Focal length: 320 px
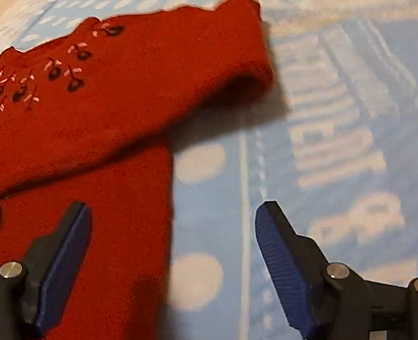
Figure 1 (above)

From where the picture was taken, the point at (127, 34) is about 33.8 centimeters away.
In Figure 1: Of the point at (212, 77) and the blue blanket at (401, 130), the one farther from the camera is the point at (212, 77).
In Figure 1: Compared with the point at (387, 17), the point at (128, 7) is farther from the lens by 15.3 centimeters.
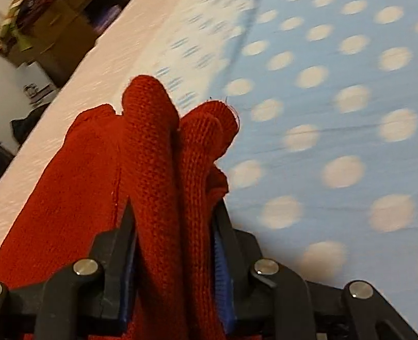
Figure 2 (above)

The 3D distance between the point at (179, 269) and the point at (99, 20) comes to 225.4 centimeters.
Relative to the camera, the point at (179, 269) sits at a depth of 9.2 centimeters.
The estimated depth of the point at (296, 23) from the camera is 37.2 centimeters.
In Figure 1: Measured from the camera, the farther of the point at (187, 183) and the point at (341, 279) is the point at (187, 183).
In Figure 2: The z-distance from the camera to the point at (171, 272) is 9.0 centimeters.
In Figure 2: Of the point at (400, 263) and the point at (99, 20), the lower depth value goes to the point at (400, 263).
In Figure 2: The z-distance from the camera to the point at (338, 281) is 19.2 centimeters.
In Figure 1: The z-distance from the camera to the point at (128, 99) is 25.0 centimeters.
